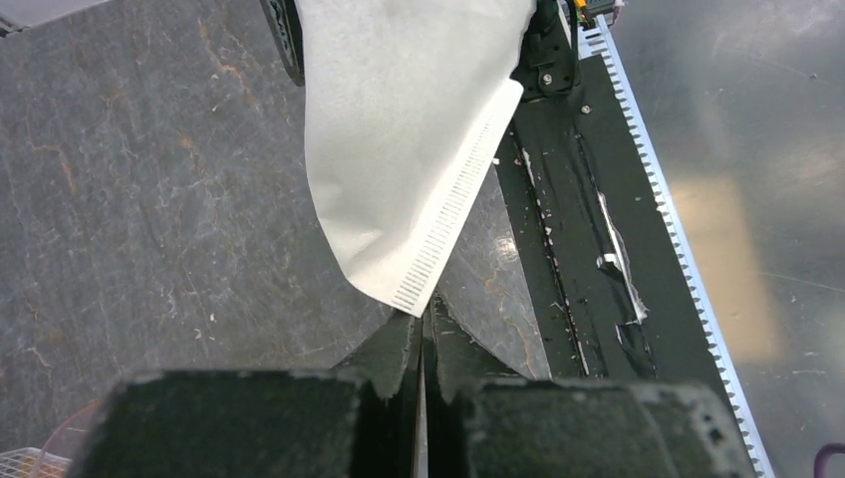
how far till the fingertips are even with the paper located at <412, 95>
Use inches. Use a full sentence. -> Along where the gripper points, the separation between its tips and the paper located at <412, 95> is 0.7 inches.
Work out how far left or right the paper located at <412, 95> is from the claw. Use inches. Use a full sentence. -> The side-to-side move that centers the gripper on the paper located at <412, 95> is 0.1 inches left.
